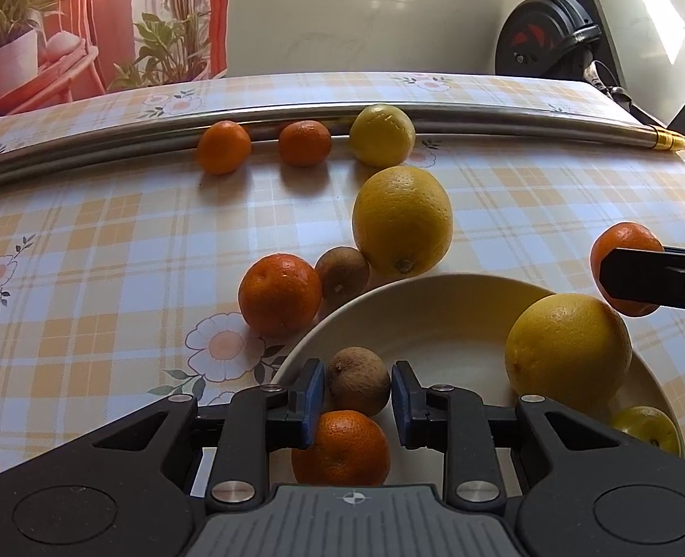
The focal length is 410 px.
The cream bowl at pixel (x=452, y=296) is at a depth of 196 millimetres.
The steel pole at pixel (x=474, y=119) sits 327 millimetres from the camera.
Relative to the camera, the kiwi at pixel (x=359, y=380) sits at a depth of 139 millimetres.
From the camera's viewpoint, the farther of the surface at (x=536, y=371) and the surface at (x=665, y=317) is the surface at (x=665, y=317).
